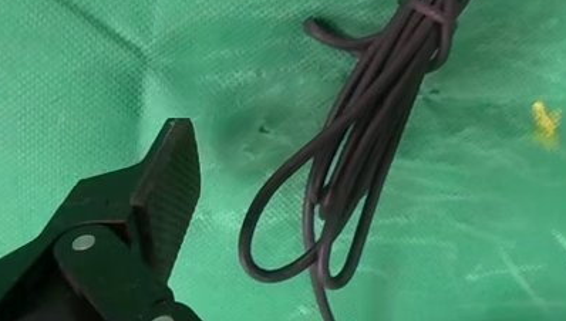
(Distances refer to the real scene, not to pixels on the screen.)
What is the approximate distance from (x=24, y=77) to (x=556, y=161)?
5.61 inches

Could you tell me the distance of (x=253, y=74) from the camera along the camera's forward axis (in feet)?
0.509

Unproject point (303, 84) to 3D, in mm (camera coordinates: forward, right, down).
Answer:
(157, 5, -19)

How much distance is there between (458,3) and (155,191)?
80 mm

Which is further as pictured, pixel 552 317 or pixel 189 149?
pixel 552 317

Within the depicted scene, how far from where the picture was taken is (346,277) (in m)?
0.172

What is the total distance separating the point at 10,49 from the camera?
14.8 cm

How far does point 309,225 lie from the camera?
0.166 metres

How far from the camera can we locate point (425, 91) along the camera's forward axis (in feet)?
0.528

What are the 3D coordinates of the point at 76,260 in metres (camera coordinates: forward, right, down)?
(0.101, -0.031, 0.015)

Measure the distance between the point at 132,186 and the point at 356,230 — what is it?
2.92 inches

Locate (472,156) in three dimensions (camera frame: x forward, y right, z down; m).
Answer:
(0.170, 0.053, -0.001)

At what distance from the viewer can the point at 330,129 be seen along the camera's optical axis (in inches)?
5.91

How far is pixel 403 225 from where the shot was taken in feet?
0.579

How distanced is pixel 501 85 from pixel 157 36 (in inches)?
3.55

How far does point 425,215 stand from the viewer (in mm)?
176

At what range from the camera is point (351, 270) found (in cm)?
17.1

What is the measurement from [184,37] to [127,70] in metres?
0.016

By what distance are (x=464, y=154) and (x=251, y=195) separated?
6.0 cm
